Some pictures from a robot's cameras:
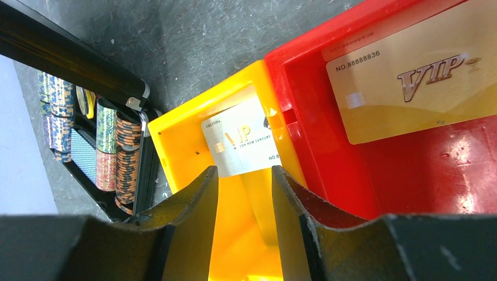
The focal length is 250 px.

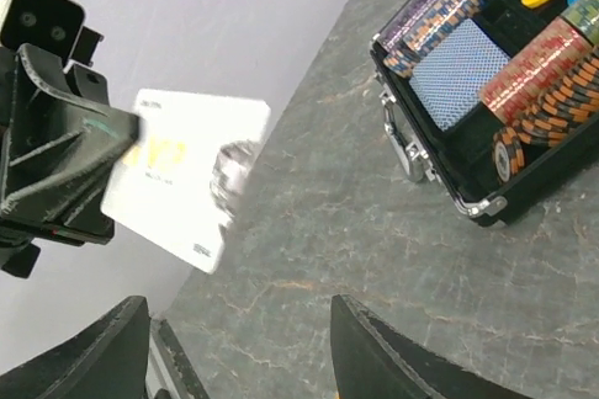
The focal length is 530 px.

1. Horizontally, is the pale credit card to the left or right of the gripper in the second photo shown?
left
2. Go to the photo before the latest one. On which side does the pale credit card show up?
right
